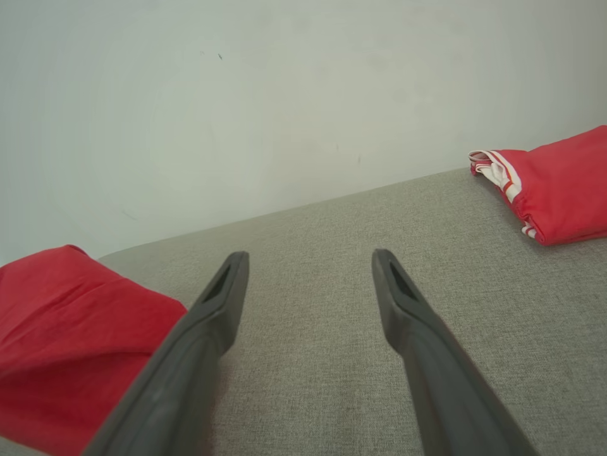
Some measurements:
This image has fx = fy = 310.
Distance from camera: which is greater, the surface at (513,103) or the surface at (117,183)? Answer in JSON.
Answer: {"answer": "surface at (117,183)"}
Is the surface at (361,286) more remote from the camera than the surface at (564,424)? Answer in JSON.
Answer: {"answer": true}
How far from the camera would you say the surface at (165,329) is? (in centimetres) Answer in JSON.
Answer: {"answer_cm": 19.3}
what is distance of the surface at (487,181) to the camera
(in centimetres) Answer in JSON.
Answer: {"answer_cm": 32.8}
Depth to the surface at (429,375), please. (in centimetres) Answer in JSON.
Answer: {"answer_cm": 6.5}
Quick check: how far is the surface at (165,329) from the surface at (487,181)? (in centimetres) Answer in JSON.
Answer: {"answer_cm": 33.6}
